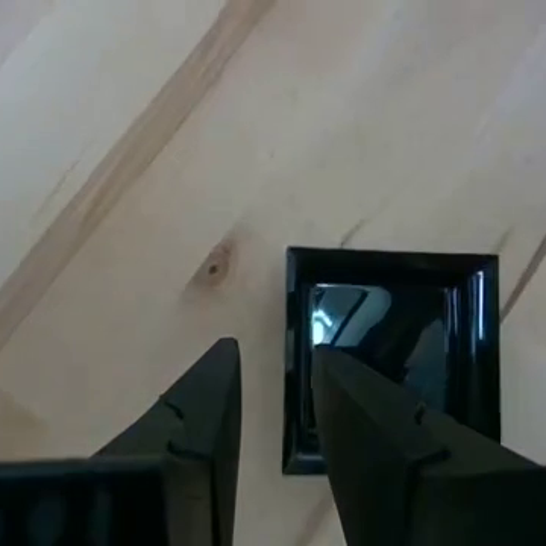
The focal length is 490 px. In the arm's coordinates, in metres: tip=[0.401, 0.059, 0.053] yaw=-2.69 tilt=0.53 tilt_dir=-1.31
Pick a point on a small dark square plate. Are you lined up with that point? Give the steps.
Small dark square plate: pixel (401, 308)
Going straight down, the gripper lands at: (257, 362)
Gap right in the image ≈ 0.042 m
Gap up in the image ≈ 0.015 m
Image right, in the arm's axes = (cos(yaw), sin(yaw)) = (cos(-2.69), sin(-2.69)) = (-0.900, -0.436)
Image up, in the arm's axes = (-sin(yaw), cos(yaw)) = (0.436, -0.900)
Move = gap right × image right + gap up × image up = 0.042 × (-0.900, -0.436) + 0.015 × (0.436, -0.900) = (-0.031, -0.032) m
Target = tip + move = (0.401, 0.059) + (-0.031, -0.032) = (0.370, 0.027) m
Distance to move = √((-0.031)² + (-0.032)²) = 0.045 m
Lined up (within 0.02 m)? 0.045 ≥ 0.02, so no
